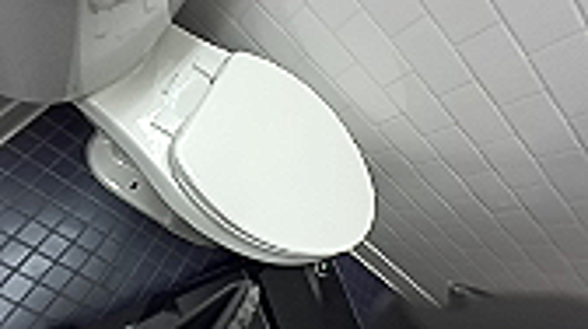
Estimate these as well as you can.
**Question:** For a 80 centimetres opening, is the lid narrow enough? Answer yes or no.
**Answer:** Yes.

**Question:** The toilet at (222, 148) and the lid at (267, 159): distance? A rough figure will do. Write numbers in words.
**Answer:** Nine centimetres.

